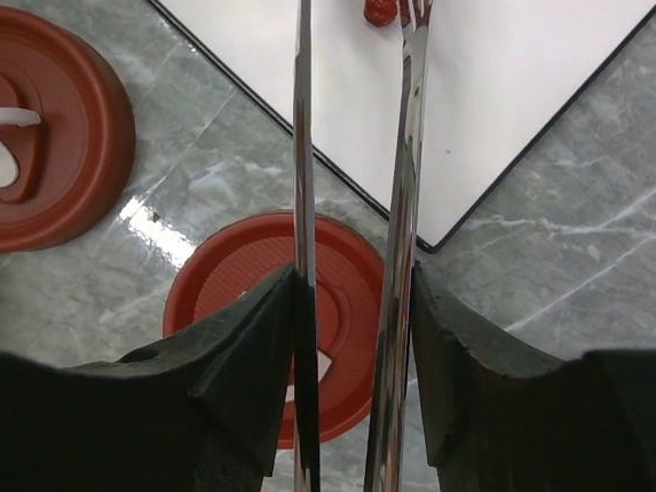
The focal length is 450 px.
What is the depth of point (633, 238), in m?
0.239
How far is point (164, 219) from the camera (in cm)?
22.8
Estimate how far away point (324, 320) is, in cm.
21.9
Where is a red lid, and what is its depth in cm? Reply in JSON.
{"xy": [74, 158], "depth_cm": 21.0}
